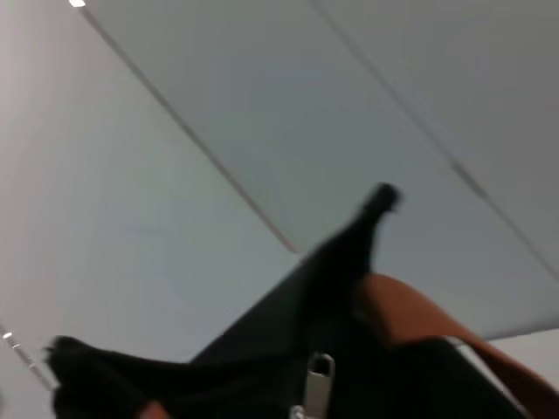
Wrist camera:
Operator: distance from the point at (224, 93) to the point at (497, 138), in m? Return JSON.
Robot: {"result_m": 0.416}
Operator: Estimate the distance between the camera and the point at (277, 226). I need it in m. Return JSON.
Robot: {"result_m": 0.910}
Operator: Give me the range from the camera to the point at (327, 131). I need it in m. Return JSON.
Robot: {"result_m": 0.669}
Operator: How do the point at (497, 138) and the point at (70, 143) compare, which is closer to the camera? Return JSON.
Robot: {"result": "point at (497, 138)"}
